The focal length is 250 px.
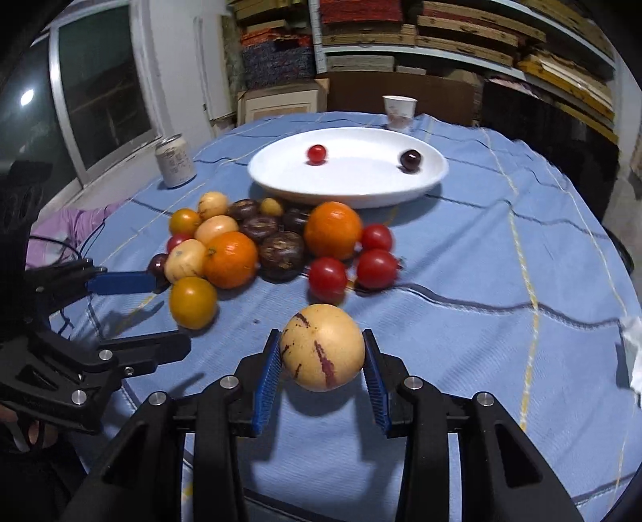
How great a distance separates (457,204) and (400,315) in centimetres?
18.3

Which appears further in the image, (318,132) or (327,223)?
(318,132)

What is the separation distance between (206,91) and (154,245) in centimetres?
153.9

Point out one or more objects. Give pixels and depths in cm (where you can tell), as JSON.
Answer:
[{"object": "small dark plum", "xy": [157, 265], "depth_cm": 18.8}, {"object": "white crumpled paper", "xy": [632, 353]}, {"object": "paper cup", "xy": [398, 107], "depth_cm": 43.3}, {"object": "can", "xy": [175, 161], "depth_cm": 34.1}, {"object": "blue cloth", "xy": [482, 281], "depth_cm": 17.4}, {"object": "pale streaked melon", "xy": [322, 347], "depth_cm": 9.7}]

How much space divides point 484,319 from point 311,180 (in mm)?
250

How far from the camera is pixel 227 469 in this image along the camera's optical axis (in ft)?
0.140

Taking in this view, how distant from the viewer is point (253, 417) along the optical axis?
0.066 metres

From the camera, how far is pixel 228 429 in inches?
2.26

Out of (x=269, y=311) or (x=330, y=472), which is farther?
(x=269, y=311)

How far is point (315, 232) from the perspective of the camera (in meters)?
0.185

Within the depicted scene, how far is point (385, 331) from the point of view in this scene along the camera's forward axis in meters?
0.153

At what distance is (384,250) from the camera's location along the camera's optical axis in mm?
186

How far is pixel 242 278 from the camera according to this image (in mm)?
177

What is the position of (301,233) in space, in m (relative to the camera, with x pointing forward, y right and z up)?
(0.215, -0.019, 0.035)

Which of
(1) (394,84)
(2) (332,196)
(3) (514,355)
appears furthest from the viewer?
(1) (394,84)

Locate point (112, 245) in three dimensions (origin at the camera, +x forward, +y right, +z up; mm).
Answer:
(268, -312, 41)

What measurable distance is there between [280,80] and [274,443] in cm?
182.4

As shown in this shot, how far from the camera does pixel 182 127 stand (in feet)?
3.704
